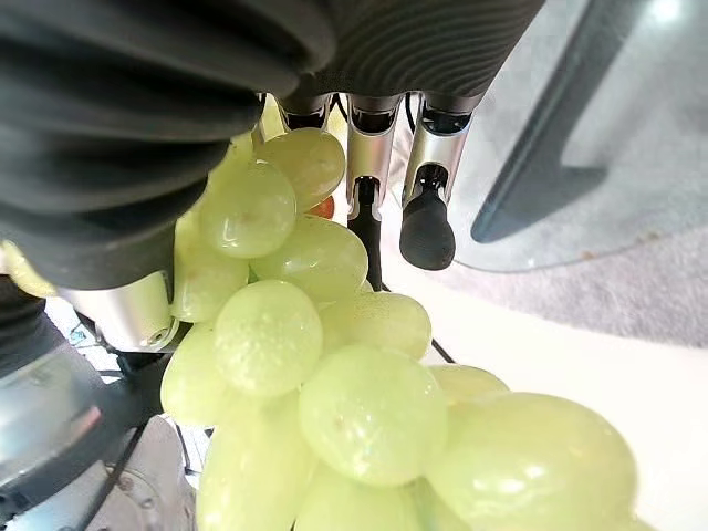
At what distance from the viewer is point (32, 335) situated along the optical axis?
0.142 m

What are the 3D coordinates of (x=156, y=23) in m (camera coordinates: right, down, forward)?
(-0.021, -0.030, 0.039)

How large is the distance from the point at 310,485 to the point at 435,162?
105 millimetres

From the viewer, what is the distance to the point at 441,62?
80 mm

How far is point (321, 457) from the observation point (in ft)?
0.230

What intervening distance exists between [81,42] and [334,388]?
6.4cm

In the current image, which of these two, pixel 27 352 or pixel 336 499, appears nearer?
pixel 336 499

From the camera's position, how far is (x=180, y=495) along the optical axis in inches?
7.44

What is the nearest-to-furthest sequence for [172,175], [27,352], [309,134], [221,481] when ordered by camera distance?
1. [172,175]
2. [221,481]
3. [309,134]
4. [27,352]

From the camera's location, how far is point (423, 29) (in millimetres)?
70

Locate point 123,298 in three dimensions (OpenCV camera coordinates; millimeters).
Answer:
(-44, 3, 70)

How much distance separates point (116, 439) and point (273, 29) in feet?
0.575

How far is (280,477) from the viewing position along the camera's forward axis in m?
0.071

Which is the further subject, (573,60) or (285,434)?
(573,60)

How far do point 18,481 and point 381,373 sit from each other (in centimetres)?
15.1

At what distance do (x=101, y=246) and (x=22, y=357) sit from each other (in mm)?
128

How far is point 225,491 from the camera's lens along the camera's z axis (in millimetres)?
71

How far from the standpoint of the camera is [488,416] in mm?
64

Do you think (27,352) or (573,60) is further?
(573,60)

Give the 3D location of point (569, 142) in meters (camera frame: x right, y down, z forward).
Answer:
(0.314, -0.197, 0.480)

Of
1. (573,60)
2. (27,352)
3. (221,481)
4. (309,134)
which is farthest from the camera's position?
(573,60)

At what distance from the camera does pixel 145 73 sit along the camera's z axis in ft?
0.144

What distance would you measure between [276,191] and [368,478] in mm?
63
